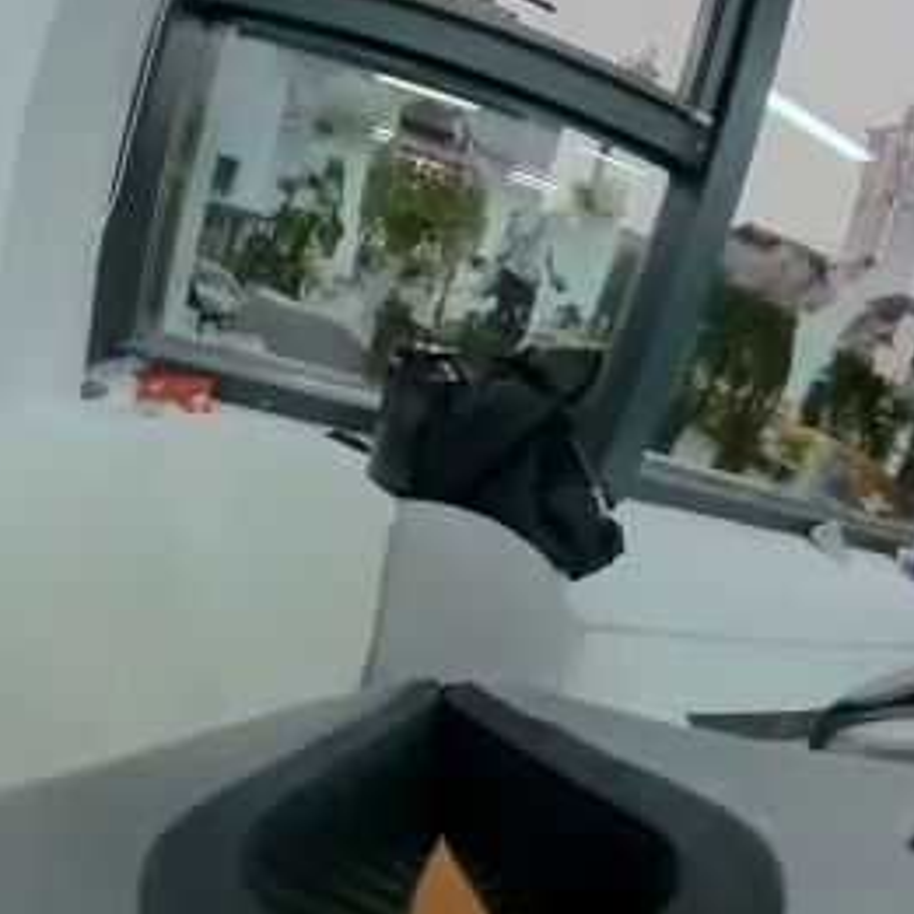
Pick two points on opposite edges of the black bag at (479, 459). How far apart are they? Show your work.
Physical size ≈ 28.0 cm
Edge pixels: (369, 455), (589, 464)
Size in pixels = √((589 - 369)² + (464 - 455)²) = 220 px
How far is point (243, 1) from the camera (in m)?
0.648
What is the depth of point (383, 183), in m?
0.860
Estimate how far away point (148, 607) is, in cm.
37.1
